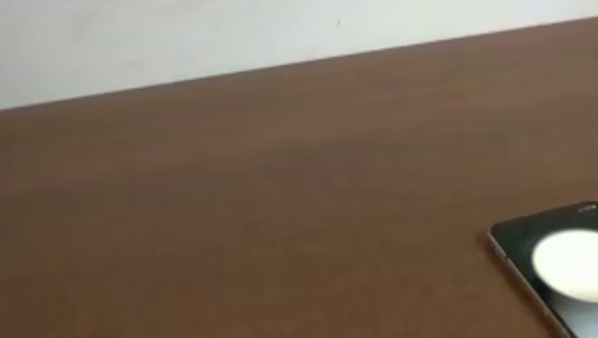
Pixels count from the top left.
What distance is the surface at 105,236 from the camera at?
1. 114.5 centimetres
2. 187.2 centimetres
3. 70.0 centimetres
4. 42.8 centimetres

4

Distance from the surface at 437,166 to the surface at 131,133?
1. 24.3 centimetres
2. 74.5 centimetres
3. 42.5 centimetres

1

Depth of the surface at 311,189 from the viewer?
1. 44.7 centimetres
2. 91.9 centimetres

1

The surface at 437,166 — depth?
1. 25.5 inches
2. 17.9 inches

2

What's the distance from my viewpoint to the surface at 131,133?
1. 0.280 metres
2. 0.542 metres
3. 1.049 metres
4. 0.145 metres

2

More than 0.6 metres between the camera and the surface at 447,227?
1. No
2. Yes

1

